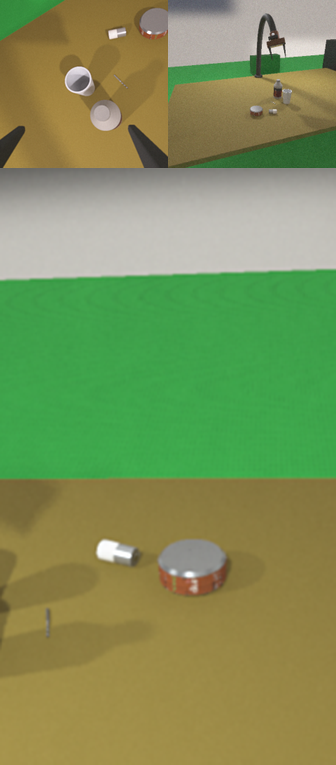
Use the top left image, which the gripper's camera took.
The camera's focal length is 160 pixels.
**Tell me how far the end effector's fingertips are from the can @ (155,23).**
0.409 m away.

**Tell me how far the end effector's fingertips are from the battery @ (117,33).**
0.390 m away.

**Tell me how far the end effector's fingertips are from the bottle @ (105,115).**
0.159 m away.

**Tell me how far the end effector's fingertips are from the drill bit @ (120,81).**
0.329 m away.

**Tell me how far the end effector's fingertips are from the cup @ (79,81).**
0.320 m away.

